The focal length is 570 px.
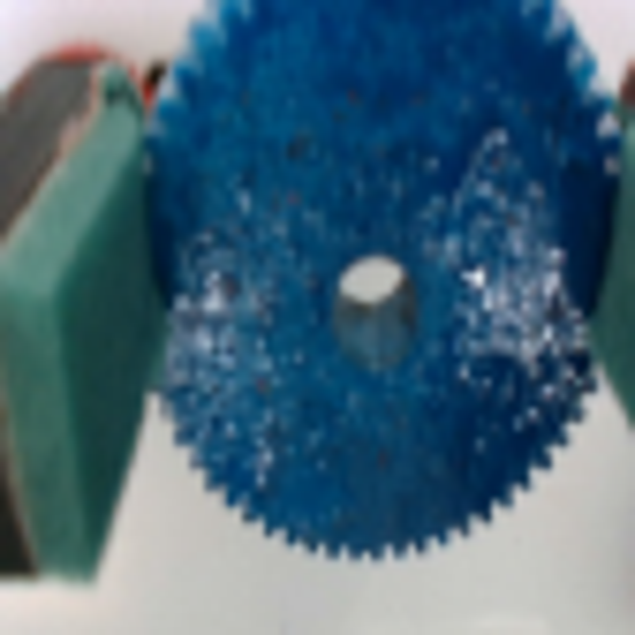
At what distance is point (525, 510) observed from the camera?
0.623 feet

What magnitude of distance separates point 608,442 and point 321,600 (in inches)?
4.63

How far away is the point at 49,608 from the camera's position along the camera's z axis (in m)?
0.18

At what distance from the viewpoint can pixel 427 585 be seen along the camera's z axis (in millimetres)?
193

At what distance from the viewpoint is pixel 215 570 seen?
188 millimetres

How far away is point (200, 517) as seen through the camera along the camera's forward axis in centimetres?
18.7

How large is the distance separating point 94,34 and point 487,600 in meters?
0.25

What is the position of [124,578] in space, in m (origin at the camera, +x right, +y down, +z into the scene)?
(-0.070, 0.093, 0.186)

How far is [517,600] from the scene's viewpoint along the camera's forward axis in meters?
0.19

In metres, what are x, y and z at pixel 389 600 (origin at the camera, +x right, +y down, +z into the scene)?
(0.025, 0.103, 0.192)

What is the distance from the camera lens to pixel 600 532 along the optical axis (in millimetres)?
192

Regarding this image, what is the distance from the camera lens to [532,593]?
19.4 cm
